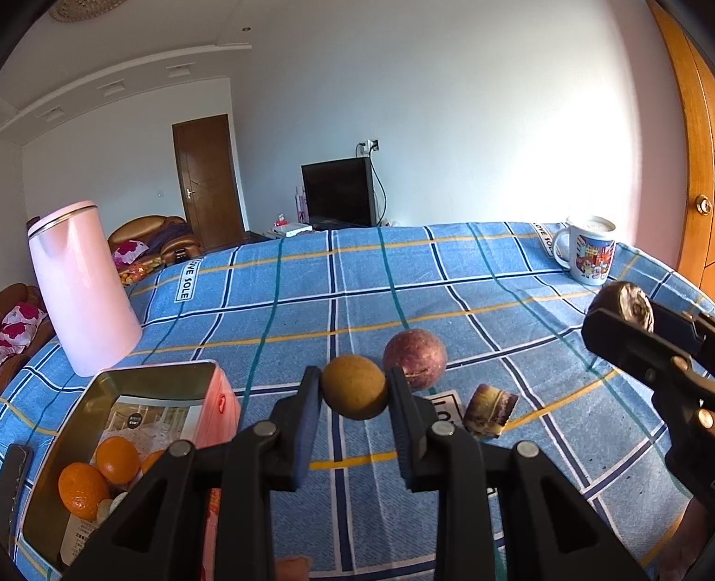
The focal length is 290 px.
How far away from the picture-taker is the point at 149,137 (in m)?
2.761

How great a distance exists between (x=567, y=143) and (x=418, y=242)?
0.971 meters

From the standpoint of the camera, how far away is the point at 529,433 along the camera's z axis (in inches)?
6.14

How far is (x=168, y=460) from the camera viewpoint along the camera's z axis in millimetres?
55

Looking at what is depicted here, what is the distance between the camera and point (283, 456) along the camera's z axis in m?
0.067

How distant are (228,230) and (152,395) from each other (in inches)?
173.28

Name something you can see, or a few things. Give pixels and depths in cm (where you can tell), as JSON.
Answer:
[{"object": "pink kettle", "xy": [81, 288]}, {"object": "metal tin", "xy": [130, 390], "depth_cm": 19.7}, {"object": "round yellow-brown fruit", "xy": [354, 388], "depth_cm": 10.2}, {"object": "purple-red fruit", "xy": [414, 365], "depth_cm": 19.3}, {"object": "printed mug", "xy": [590, 251], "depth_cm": 32.1}]

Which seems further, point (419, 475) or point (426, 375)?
point (426, 375)

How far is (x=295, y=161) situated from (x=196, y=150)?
2.195 m

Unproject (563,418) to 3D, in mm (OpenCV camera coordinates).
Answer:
(158, 94, 157)

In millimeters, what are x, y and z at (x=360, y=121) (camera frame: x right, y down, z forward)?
(26, -1112, 1628)

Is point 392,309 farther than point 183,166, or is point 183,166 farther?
point 183,166

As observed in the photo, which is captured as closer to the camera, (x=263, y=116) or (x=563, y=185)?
(x=563, y=185)

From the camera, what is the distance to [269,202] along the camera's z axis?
3259 mm

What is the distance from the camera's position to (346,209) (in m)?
1.790

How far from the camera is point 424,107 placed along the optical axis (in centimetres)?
123.7

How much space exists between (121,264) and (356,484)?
3434 millimetres

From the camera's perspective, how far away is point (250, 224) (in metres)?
4.133
